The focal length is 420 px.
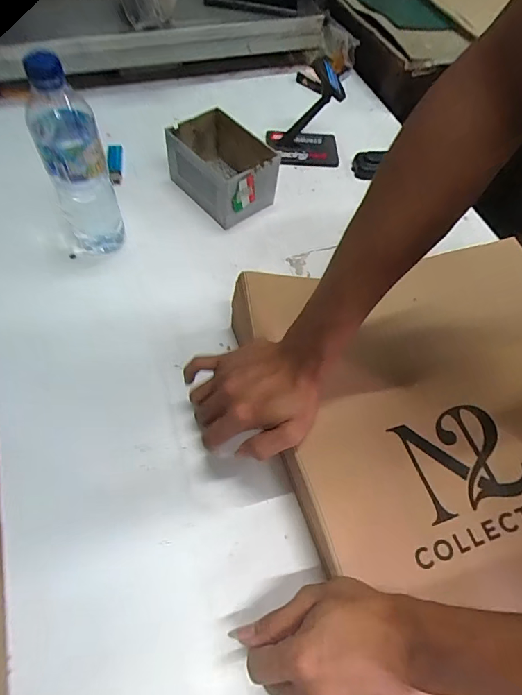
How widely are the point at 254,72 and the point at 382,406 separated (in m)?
0.709

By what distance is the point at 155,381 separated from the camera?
478 mm

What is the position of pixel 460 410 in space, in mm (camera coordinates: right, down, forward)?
(213, 68, 446)

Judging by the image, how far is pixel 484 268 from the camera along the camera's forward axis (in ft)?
1.818

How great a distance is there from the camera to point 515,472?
41.8cm

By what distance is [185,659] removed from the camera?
1.138 feet

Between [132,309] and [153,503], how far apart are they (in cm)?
23.2

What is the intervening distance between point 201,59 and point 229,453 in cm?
70.3

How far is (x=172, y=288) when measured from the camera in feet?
1.790

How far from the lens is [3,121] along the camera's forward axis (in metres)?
0.518

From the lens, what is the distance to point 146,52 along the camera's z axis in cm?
67.1

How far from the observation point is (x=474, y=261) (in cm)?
55.3

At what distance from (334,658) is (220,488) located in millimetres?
185

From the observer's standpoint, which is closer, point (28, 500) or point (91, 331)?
point (28, 500)

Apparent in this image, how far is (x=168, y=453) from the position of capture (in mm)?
434

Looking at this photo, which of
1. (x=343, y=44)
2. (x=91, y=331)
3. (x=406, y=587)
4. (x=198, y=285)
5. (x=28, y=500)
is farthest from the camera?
(x=343, y=44)

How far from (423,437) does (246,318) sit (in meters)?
0.228

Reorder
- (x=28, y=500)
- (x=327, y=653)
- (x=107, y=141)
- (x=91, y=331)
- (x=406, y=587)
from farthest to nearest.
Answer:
(x=107, y=141), (x=91, y=331), (x=28, y=500), (x=406, y=587), (x=327, y=653)

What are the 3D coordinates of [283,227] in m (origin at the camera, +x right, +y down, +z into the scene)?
(0.033, -0.179, 0.619)

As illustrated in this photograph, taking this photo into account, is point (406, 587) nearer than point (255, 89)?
Yes

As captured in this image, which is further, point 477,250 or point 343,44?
point 343,44

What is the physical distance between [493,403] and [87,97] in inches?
29.33

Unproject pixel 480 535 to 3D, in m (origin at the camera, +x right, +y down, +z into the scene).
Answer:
(0.203, 0.175, 0.386)
